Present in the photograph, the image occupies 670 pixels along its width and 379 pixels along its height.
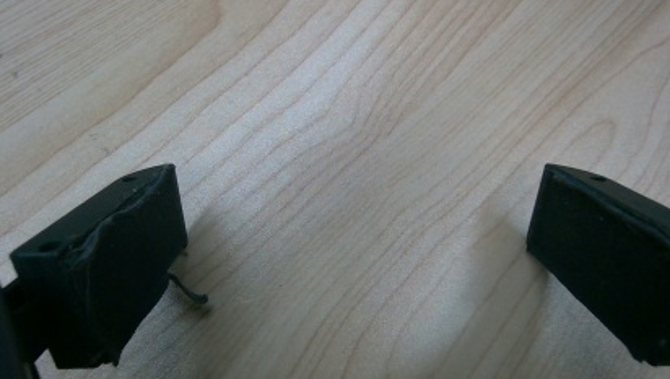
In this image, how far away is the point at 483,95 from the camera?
115 millimetres

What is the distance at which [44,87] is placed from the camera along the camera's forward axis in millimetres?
112

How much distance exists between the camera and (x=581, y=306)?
91 mm

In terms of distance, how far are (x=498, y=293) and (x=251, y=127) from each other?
84 mm

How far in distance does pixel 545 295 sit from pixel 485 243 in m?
0.019

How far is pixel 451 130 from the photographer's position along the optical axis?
0.359 feet

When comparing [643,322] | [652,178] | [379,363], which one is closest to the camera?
[643,322]

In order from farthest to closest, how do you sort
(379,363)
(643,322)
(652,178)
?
(652,178)
(379,363)
(643,322)

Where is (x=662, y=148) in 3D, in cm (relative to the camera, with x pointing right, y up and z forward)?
(10.1, 1.3, 10.9)

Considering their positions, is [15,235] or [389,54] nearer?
[15,235]

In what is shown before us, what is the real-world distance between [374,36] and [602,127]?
0.260ft

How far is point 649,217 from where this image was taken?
0.203ft

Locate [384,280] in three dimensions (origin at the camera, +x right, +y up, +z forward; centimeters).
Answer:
(1.3, -2.4, 9.2)

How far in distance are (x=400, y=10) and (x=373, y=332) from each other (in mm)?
110

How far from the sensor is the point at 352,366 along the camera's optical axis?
0.084 metres

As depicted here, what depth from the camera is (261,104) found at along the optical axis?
0.366 ft

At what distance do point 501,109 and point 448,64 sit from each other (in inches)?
0.93

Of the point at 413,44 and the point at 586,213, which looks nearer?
the point at 586,213

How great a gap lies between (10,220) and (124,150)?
0.113 ft

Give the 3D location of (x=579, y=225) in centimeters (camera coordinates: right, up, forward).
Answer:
(5.0, -0.7, 7.2)

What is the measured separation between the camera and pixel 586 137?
0.361 ft

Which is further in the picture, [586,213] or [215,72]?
[215,72]

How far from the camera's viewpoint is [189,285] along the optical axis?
0.297 ft
